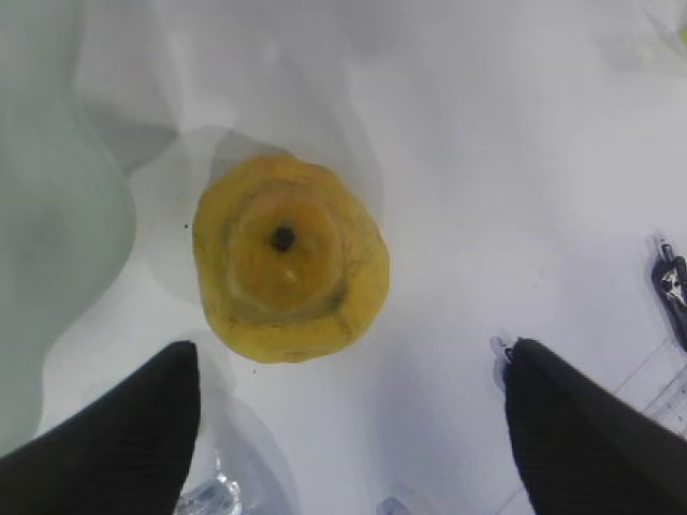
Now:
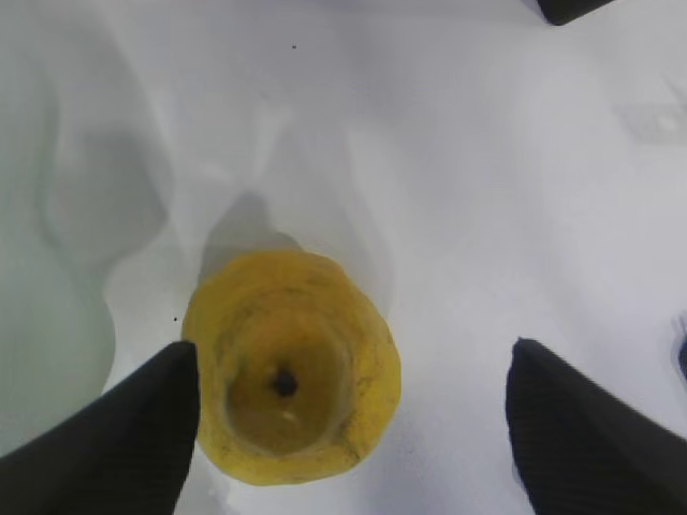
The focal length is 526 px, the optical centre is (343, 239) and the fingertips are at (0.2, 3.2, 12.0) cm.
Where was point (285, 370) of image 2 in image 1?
[284, 227]
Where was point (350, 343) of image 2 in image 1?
[342, 226]
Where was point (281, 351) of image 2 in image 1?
[281, 215]
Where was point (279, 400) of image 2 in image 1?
[279, 256]
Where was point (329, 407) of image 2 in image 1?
[323, 266]
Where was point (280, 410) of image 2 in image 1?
[280, 266]
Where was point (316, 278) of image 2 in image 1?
[311, 175]
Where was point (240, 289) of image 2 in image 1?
[245, 182]
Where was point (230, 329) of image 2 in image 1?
[236, 213]
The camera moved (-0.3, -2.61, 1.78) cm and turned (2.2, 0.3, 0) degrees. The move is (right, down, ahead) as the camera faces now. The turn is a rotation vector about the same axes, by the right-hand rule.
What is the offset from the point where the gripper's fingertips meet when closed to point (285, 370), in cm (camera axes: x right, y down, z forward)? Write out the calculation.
In image 1: (284, 227)
Lens distortion: small
Corrected for the turn = (284, 227) rotated by (-2.2, -0.3, 0) degrees = (281, 247)
Parallax in y = 247 - 370 = -123 px
Pixels from centre = 247 - 239 = 8 px
Depth = (focal length * move down - pixels from centre * move ahead) / parallax = (526 * (-2.61) - 8 * 1.78) / (-123) = (-1372.86 - 14.24) / (-123) = -1387.1 / (-123) = 11.3 cm
Right of the camera = (x - centre x) * depth / focal length = (285 - 343) * 11.3 / 526 = -1.2 cm
Down from the camera = (y - centre y) * depth / focal length = (370 - 239) * 11.3 / 526 = 2.8 cm
From the fingertips = (right, down, depth) - fingertips = (-1.2, 2.8, 11.3) - (0.2, 3.2, 12.0) = (-1.4, -0.4, -0.7) cm
Is that point where the fingertips would close? yes
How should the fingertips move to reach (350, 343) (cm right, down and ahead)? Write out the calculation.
In image 1: (342, 226)
Lens distortion: small
Corrected for the turn = (342, 226) rotated by (-2.2, -0.3, 0) degrees = (339, 246)
Parallax in y = 246 - 343 = -97 px
Pixels from centre = 246 - 239 = 7 px
Depth = (focal length * move down - pixels from centre * move ahead) / parallax = (526 * (-2.61) - 7 * 1.78) / (-97) = (-1372.86 - 12.46) / (-97) = -1385.32 / (-97) = 14.3 cm
Right of the camera = (x - centre x) * depth / focal length = (350 - 343) * 14.3 / 526 = 0.2 cm
Down from the camera = (y - centre y) * depth / focal length = (343 - 239) * 14.3 / 526 = 2.8 cm
From the fingertips = (right, down, depth) - fingertips = (0.2, 2.8, 14.3) - (0.2, 3.2, 12.0) = (0.0, -0.4, 2.3) cm
Is that point where the fingertips would close? no
